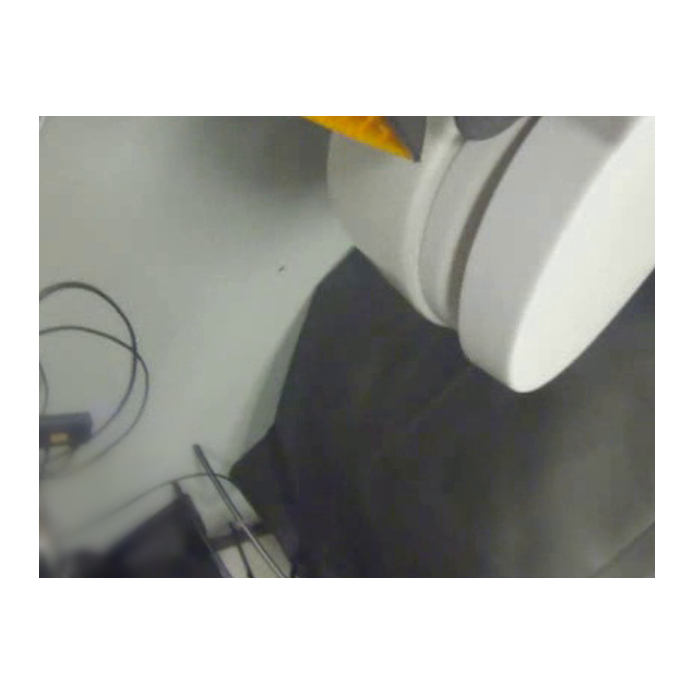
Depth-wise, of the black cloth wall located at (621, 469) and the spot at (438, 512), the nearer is the black cloth wall located at (621, 469).
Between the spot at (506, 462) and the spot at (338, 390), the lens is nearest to the spot at (506, 462).
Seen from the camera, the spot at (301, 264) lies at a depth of 81.7 cm.
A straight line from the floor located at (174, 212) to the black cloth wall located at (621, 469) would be 71.2 cm long.
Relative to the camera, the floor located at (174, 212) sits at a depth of 57.9 cm.
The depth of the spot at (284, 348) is 98.0 cm.
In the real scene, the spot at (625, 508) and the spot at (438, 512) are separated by 28.2 cm, point to point.
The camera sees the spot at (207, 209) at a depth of 60.9 cm.
